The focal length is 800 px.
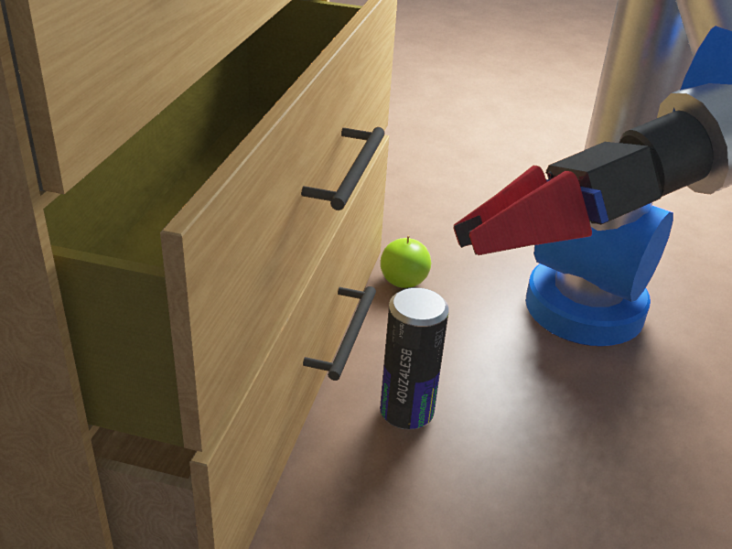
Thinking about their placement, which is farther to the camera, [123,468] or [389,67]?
[389,67]

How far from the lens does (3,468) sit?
0.539 meters

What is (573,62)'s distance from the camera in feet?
5.263

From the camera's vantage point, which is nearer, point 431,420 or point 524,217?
point 524,217

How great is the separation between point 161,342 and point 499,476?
38.6cm

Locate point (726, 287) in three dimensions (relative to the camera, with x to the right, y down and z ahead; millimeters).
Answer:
(442, 16, 987)

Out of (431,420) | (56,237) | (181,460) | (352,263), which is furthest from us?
(352,263)

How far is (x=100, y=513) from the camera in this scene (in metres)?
0.543

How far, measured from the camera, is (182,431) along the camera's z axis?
0.488 meters

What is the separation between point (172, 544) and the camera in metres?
0.563

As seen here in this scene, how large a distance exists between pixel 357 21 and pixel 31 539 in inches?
19.04

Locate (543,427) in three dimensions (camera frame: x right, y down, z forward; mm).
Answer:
(171, 148, 776)

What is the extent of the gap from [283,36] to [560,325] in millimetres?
432

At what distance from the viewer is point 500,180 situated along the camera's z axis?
1182 millimetres

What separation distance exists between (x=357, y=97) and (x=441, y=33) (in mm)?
1058

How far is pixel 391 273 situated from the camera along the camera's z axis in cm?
92.3

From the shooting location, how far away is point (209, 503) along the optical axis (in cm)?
52.2

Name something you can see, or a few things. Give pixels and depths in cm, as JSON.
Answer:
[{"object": "can", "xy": [413, 357], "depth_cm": 70.7}]
